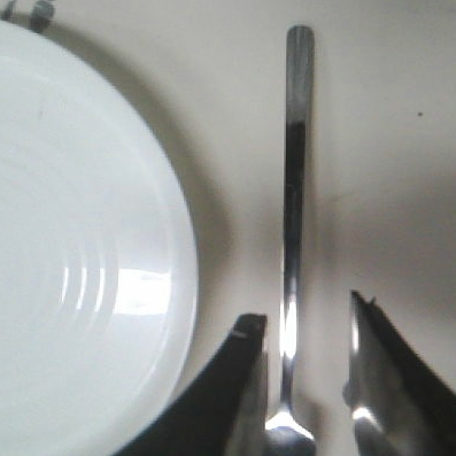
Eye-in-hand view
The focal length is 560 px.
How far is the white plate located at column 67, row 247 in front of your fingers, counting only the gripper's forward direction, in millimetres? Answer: 92 millimetres in the pointing direction.
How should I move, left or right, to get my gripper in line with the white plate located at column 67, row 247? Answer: I'd say left.
